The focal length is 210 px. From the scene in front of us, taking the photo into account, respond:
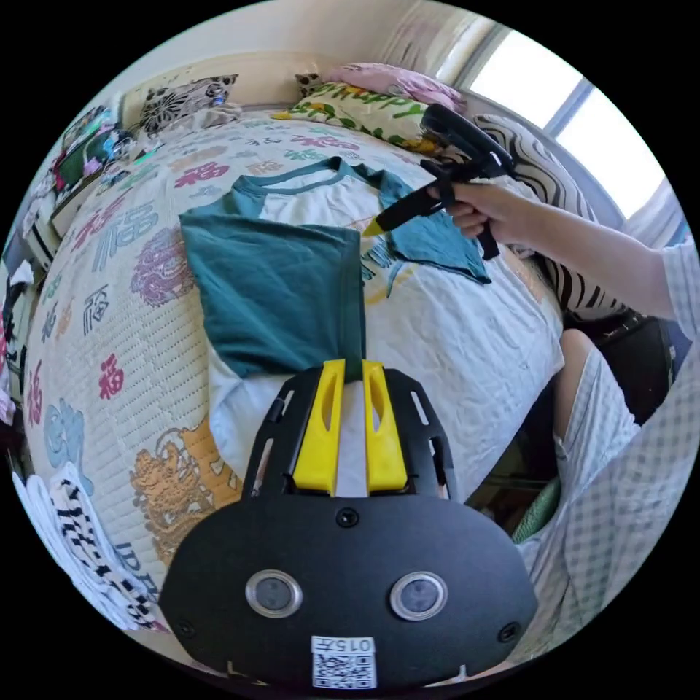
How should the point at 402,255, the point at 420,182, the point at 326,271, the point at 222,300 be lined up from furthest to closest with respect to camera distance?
the point at 420,182 > the point at 402,255 > the point at 326,271 > the point at 222,300

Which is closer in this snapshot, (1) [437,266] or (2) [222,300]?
(2) [222,300]

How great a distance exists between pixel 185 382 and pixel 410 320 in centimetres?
24.1

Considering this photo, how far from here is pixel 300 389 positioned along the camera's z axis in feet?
0.315

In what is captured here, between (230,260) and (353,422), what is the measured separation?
0.698ft

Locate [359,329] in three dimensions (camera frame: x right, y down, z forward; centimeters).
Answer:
(0.7, -2.6, 19.3)

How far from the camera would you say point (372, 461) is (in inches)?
2.63

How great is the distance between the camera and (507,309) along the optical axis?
0.970ft

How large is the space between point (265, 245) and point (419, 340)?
0.210m

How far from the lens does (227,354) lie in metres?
0.160

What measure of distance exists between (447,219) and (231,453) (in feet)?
1.630

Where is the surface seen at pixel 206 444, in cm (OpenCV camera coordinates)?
(-12.4, 7.4, 13.9)

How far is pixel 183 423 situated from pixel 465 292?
1.242 feet

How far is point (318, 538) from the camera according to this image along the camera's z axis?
4.0 centimetres

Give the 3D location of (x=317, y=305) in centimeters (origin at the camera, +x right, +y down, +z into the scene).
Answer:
(-3.4, -5.1, 19.6)

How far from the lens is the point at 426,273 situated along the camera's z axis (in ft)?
0.860

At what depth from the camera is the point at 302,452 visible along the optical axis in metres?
0.069

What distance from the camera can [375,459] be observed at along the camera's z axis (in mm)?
67

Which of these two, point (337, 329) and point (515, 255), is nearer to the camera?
point (337, 329)

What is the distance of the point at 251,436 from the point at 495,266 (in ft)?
1.651

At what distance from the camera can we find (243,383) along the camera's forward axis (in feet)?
0.528

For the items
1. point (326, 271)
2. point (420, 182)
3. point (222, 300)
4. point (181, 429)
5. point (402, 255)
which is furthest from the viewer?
point (420, 182)

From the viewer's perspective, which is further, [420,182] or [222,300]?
[420,182]
